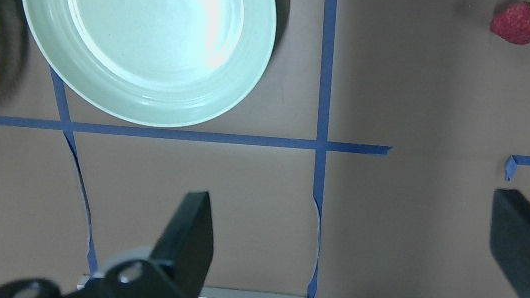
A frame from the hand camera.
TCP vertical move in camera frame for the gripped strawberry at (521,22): Up.
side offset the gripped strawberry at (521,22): 5 inches right.
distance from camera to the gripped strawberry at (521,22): 13 inches.
